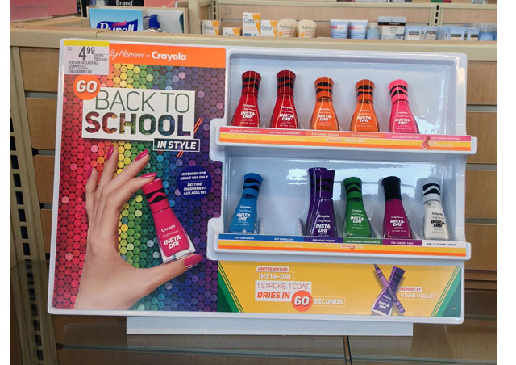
The length of the green nail polish bottle at pixel (355, 210) is what? 7.7 centimetres.
Let me know the length of the retail display stand. 53.1 centimetres.
What is the maximum extent of the purple nail polish bottle at pixel (323, 205)? 8.5 centimetres.
